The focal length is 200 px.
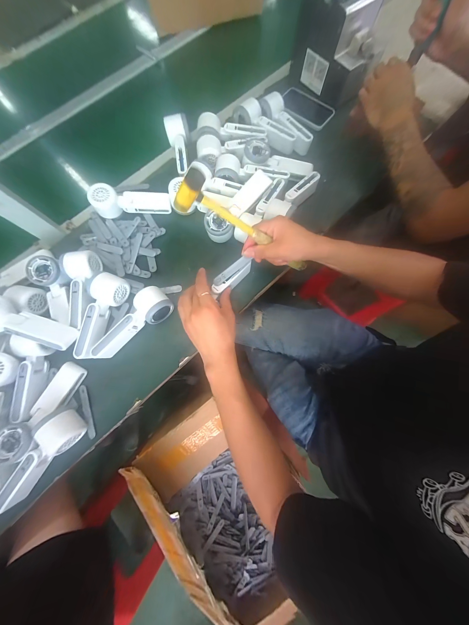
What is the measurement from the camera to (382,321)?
95.8 centimetres

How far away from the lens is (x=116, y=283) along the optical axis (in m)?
0.39

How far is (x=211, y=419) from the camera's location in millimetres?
569

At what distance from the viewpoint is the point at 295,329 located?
1.621 feet

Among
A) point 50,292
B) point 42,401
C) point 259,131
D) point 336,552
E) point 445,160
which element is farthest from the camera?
point 445,160

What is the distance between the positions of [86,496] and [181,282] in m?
0.91

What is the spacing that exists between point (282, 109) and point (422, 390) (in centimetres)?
73.6

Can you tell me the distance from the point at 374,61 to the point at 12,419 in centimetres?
106.5

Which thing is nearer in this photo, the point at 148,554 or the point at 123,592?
the point at 123,592

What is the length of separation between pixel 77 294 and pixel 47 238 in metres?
0.17

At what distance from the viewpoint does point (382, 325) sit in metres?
0.96

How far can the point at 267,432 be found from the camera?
12.10 inches

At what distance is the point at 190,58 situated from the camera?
693mm

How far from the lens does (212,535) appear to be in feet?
1.78

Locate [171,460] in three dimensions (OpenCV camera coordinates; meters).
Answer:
(-0.174, 0.409, 0.558)

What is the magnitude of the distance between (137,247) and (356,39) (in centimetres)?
68.9

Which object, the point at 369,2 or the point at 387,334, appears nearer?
the point at 369,2

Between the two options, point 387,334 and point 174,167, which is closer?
point 174,167

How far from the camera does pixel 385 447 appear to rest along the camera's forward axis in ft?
1.42

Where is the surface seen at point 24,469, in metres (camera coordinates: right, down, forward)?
(-0.332, 0.248, 0.319)

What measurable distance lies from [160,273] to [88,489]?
913mm

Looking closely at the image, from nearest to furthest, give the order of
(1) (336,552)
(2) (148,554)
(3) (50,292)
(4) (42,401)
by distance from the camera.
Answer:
(1) (336,552) → (4) (42,401) → (3) (50,292) → (2) (148,554)

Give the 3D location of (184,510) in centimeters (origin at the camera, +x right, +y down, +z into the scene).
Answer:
(-13.4, 53.5, 54.7)
